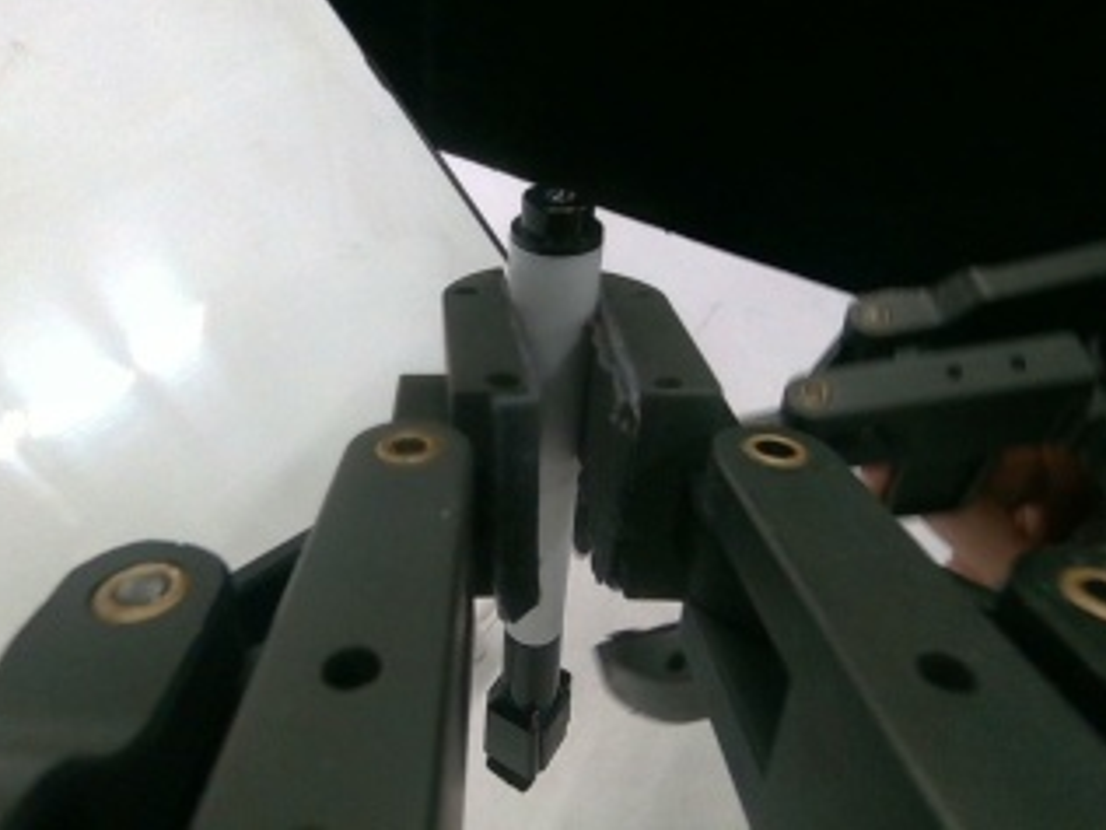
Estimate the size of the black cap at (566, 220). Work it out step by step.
Actual span ≈ 1.1 cm
Opposite edges: (516, 220), (596, 220)
Span in pixels = 596 - 516 = 80 px
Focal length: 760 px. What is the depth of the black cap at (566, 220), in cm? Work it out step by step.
Distance from the camera = focal length * actual span / span in pixels = 760 * 1.1 / 80 = 10.5 cm
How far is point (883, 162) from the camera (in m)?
0.830
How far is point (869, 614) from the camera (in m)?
0.058
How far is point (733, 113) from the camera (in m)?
0.892
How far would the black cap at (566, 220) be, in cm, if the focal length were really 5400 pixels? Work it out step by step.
Distance from the camera = focal length * actual span / span in pixels = 5400 * 1.1 / 80 = 74.3 cm
